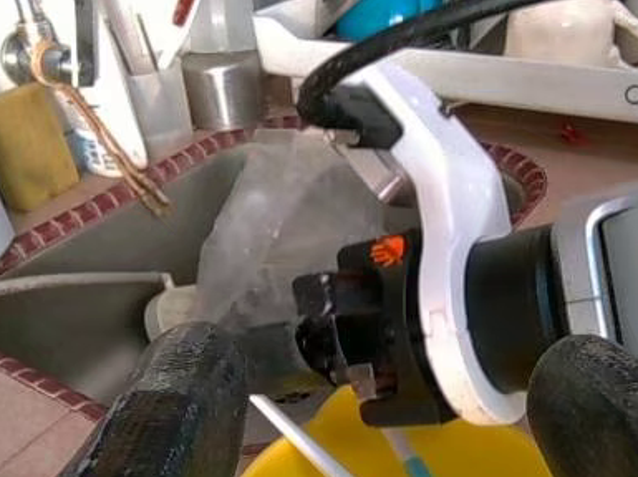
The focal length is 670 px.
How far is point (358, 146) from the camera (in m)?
0.20
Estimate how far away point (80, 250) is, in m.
0.56
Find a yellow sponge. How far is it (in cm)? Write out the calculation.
Pixel: (17, 131)
Edge pixels: (1, 95), (49, 197)
Span in the image = √((49 − 1)² + (197 − 95)²) = 113 px
Actual span ≈ 8.9 cm
Depth = focal length × actual span / span in the image = 670 × 8.9 / 113 = 52.8 cm
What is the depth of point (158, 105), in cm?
63.0
